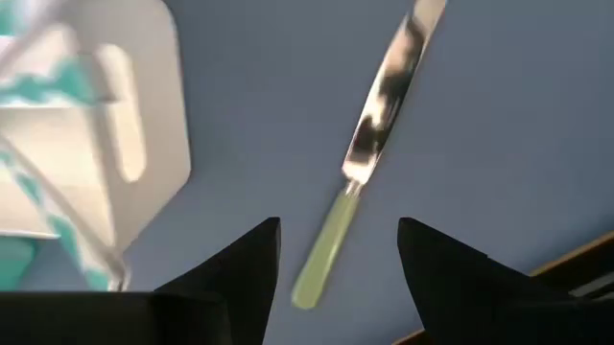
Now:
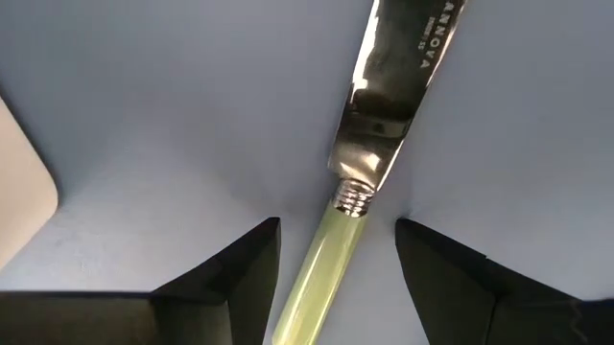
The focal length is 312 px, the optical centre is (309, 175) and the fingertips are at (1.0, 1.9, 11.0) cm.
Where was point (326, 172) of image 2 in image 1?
[340, 174]
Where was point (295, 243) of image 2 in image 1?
[313, 222]
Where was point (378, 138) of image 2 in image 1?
[368, 153]
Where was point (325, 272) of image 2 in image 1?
[330, 241]
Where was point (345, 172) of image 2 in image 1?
[349, 175]
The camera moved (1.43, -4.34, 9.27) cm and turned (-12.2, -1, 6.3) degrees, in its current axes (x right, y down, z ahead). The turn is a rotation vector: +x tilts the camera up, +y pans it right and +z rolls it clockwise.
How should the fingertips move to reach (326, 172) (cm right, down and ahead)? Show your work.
Same point in image 1: (340, 174)
Lens distortion: small
Corrected for the turn = (340, 174) rotated by (12.2, 1, -6.3) degrees = (342, 103)
Parallax in y = 103 - 172 = -69 px
Pixels from centre = 103 - 175 = -72 px
Depth = (focal length * move down - pixels from centre * move ahead) / parallax = (312 * (-4.34) - (-72) * 9.27) / (-69) = (-1354.08 - (-667.44)) / (-69) = -686.64 / (-69) = 10.0 cm
Right of the camera = (x - centre x) * depth / focal length = (326 - 309) * 10.0 / 312 = 0.5 cm
Down from the camera = (y - centre y) * depth / focal length = (172 - 175) * 10.0 / 312 = -0.1 cm
From the fingertips = (right, down, depth) - fingertips = (0.5, -0.1, 10.0) - (1.0, 1.9, 11.0) = (-0.5, -2.0, -1.0) cm
Would the fingertips close on that exact spot? no
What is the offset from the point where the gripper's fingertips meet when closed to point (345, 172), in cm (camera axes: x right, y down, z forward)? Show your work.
Same point in image 1: (349, 175)
Lens distortion: small
Corrected for the turn = (349, 175) rotated by (12.2, 1, -6.3) degrees = (352, 103)
Parallax in y = 103 - 172 = -69 px
Pixels from centre = 103 - 175 = -72 px
Depth = (focal length * move down - pixels from centre * move ahead) / parallax = (312 * (-4.34) - (-72) * 9.27) / (-69) = (-1354.08 - (-667.44)) / (-69) = -686.64 / (-69) = 10.0 cm
Right of the camera = (x - centre x) * depth / focal length = (345 - 309) * 10.0 / 312 = 1.2 cm
Down from the camera = (y - centre y) * depth / focal length = (172 - 175) * 10.0 / 312 = -0.1 cm
From the fingertips = (right, down, depth) - fingertips = (1.2, -0.1, 10.0) - (1.0, 1.9, 11.0) = (0.2, -2.0, -1.0) cm
Would the fingertips close on that exact spot? no
